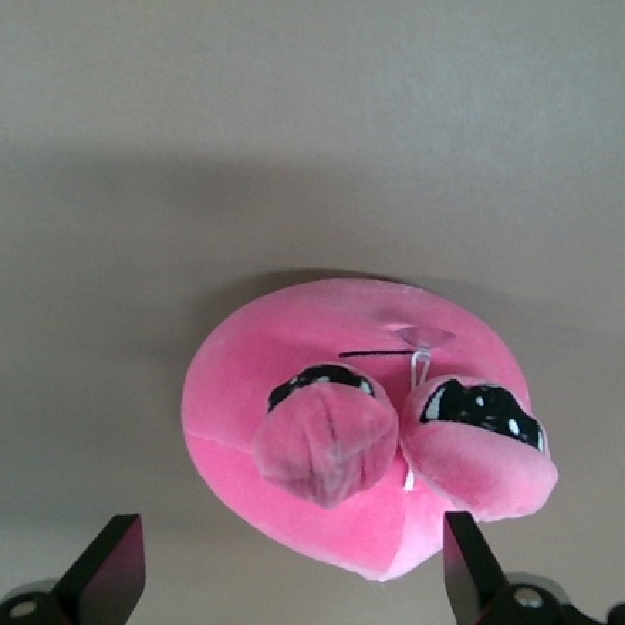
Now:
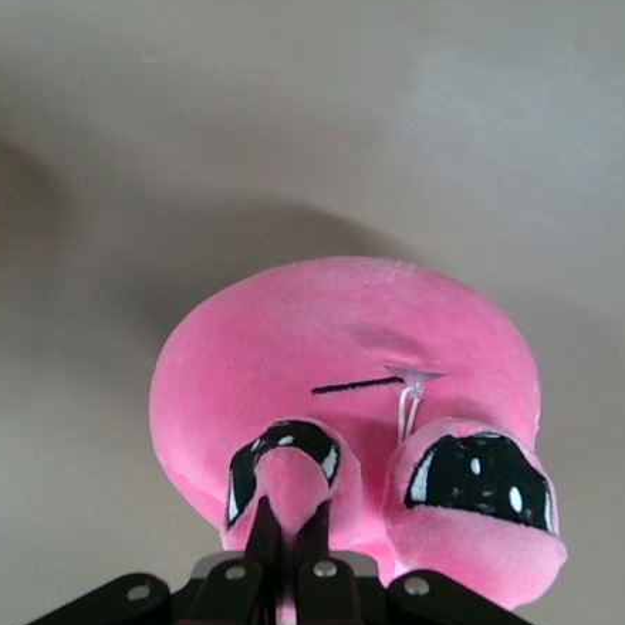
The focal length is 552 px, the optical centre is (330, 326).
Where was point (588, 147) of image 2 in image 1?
[423, 56]
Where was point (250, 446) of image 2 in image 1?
moved
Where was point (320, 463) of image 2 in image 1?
moved
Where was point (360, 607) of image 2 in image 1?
on the gripper
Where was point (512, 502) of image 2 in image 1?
moved
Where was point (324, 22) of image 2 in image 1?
[50, 4]
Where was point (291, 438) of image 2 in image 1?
moved
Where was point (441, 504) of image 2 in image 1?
moved
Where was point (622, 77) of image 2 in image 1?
out of view
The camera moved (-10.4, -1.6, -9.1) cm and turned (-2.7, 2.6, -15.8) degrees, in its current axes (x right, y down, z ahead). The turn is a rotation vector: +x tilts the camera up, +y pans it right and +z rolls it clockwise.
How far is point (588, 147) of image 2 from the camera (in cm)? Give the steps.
Match in image 1: (423, 56)
Lens distortion: small
Without the rotation = (423, 56) rotated by (2.7, -2.6, 15.8) degrees = (474, 59)
Disparity in x = 474 − 588 = -114 px
Pixels from centre = 474 − 330 = 144 px
Depth = (focal length × move right − pixels from centre × move ahead) ÷ disparity = (552 × (-10.4) − 144 × (-9.1)) ÷ (-114) = (-5740.8 − (-1310.4)) ÷ (-114) = -4430.4 ÷ (-114) = 38.9 cm
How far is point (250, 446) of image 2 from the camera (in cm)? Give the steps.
Match in image 1: it moved, so can't triangulate
Depth by eye ≈ 17.3 cm
